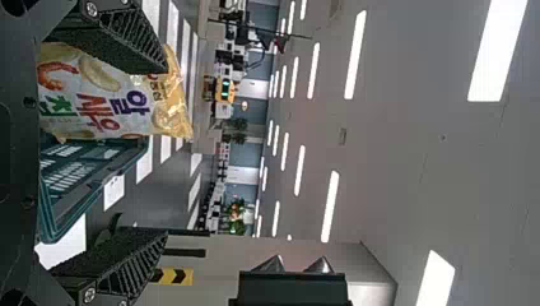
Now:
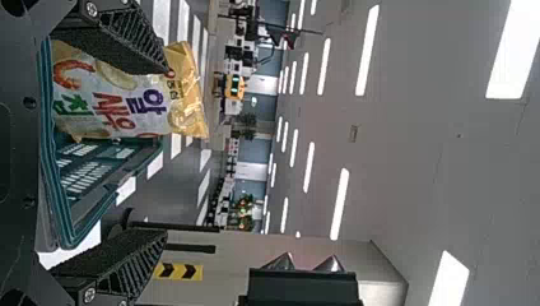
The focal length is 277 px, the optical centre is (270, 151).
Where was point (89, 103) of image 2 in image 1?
[73, 105]
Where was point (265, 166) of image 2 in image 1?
[256, 170]
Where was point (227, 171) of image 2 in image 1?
[218, 175]
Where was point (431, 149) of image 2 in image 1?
[417, 151]
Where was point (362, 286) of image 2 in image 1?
[351, 287]
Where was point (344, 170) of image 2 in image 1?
[334, 172]
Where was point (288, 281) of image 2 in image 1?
[278, 283]
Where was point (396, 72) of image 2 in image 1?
[383, 75]
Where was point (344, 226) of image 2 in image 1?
[335, 228]
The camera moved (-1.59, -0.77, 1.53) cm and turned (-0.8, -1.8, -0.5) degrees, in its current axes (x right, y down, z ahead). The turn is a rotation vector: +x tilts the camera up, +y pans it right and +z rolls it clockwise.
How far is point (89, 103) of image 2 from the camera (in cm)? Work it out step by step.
In image 1: (73, 105)
Lens distortion: small
Without the rotation = (73, 105) rotated by (0.8, 1.8, 0.5) degrees = (86, 100)
Disparity in x = 86 − 89 = -3 px, too small to triangulate
Depth ≈ 38.5 cm
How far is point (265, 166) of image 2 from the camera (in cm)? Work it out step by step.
In image 1: (256, 170)
Lens distortion: small
Without the rotation = (256, 170) rotated by (0.8, 1.8, 0.5) degrees = (265, 166)
Disparity in x = 265 − 265 = 0 px, too small to triangulate
Depth ≈ 1354.0 cm
